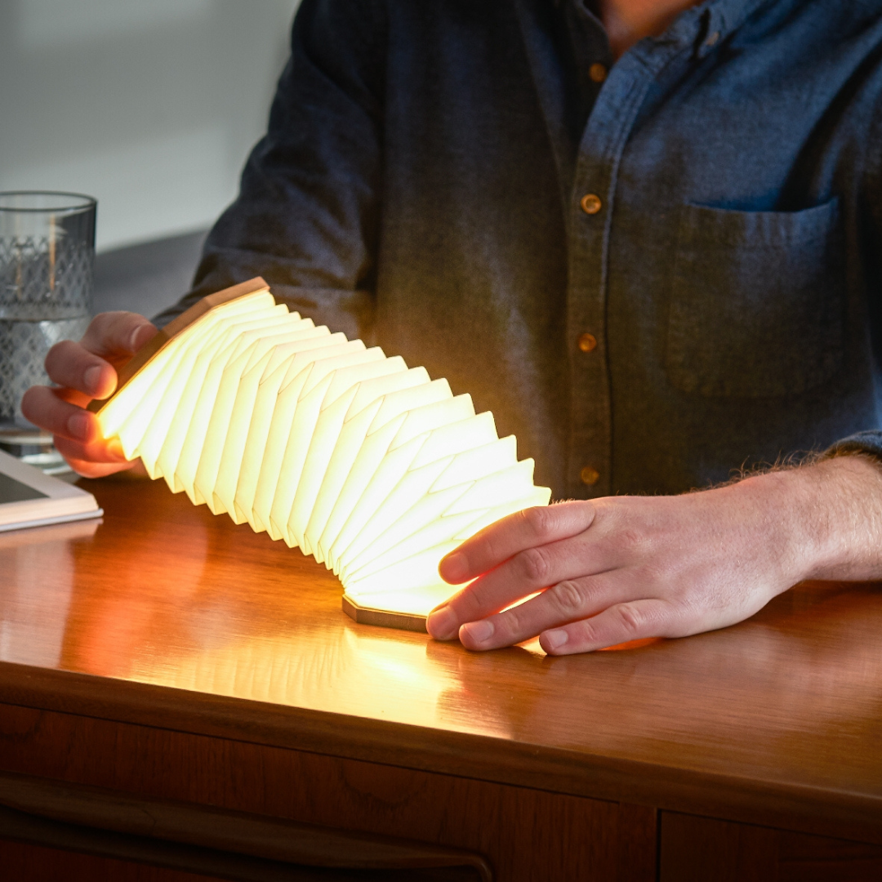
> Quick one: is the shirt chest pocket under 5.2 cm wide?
No.
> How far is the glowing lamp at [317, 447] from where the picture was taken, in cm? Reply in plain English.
The depth is 64.1 cm.
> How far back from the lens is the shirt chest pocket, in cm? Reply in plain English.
About 94.3 cm.
